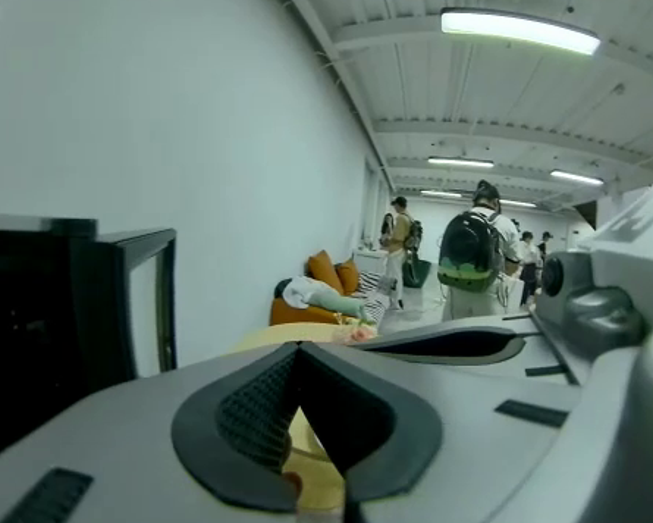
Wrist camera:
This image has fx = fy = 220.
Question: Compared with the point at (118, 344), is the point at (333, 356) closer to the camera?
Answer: Yes

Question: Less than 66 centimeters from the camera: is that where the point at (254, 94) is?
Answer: No

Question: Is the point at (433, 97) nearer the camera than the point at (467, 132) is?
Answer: Yes

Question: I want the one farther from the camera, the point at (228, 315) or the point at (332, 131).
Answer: point at (332, 131)

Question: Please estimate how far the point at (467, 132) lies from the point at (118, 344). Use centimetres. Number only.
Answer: 388.5

